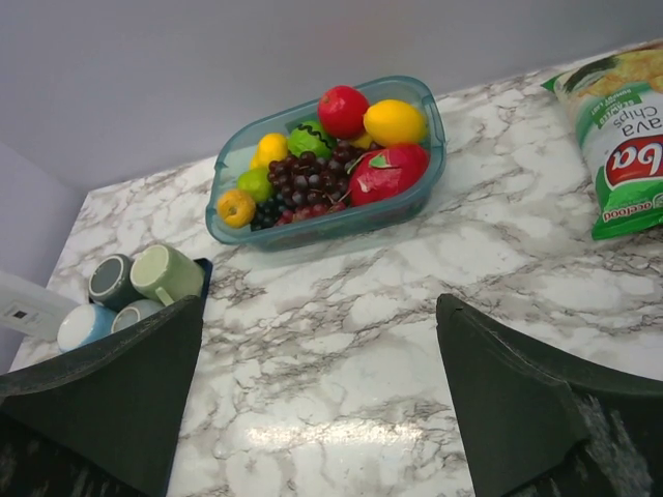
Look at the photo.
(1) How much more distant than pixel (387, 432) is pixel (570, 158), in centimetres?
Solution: 7.8 cm.
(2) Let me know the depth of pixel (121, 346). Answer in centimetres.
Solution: 9.7 cm.
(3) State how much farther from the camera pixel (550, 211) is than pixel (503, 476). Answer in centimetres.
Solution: 42.1 cm.
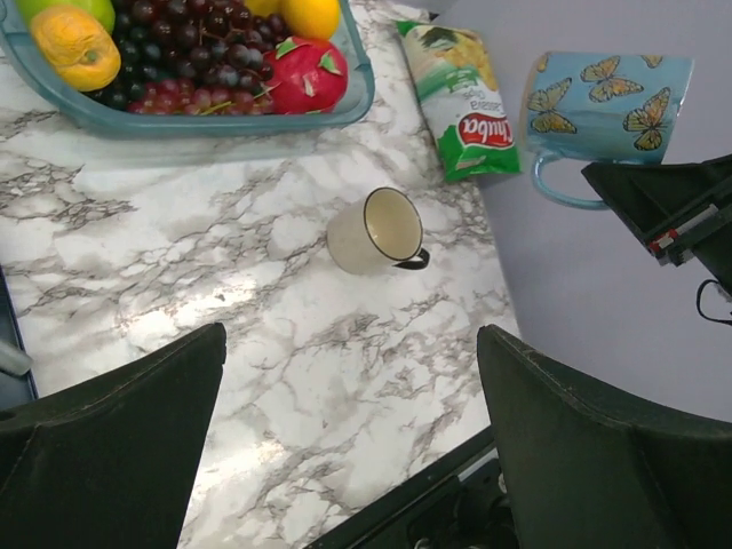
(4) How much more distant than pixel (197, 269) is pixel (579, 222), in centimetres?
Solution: 26.6 cm.
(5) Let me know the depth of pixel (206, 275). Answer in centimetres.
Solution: 46.1 cm.
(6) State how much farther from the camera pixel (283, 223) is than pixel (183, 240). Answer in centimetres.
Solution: 7.6 cm.
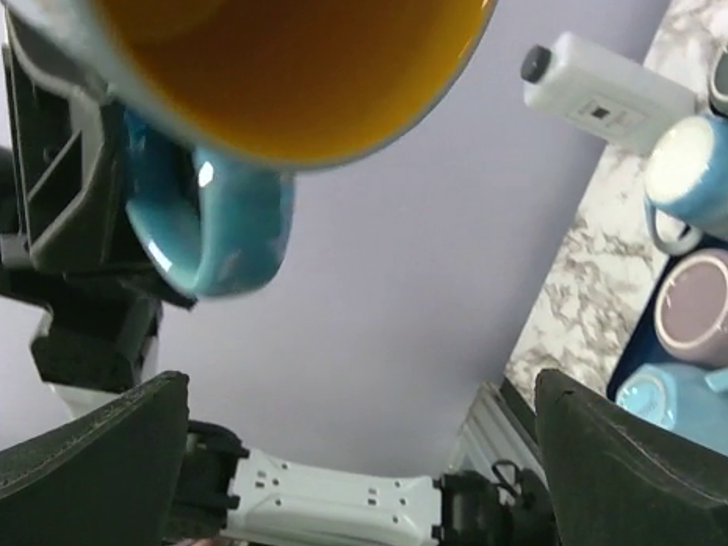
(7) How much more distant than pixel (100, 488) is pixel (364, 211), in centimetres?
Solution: 69.4 cm.
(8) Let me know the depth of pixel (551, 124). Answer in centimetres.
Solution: 79.6 cm.
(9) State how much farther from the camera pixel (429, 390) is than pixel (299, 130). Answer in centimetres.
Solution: 75.9 cm.
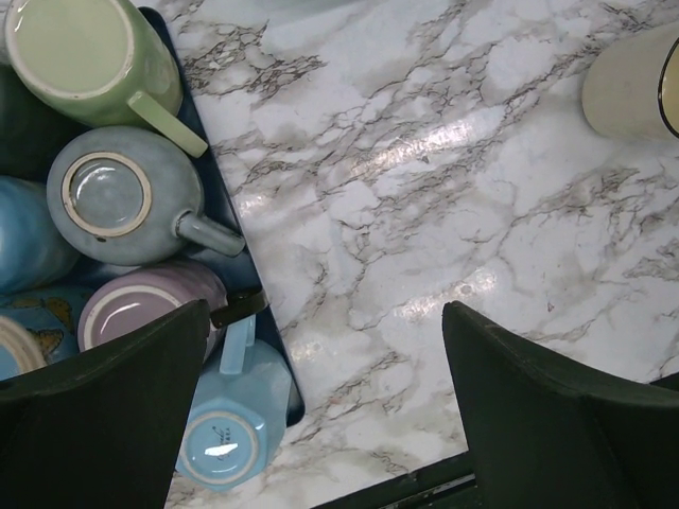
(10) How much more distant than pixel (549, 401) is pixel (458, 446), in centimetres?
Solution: 32.0 cm.
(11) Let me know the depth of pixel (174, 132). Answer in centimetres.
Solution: 28.9 cm.
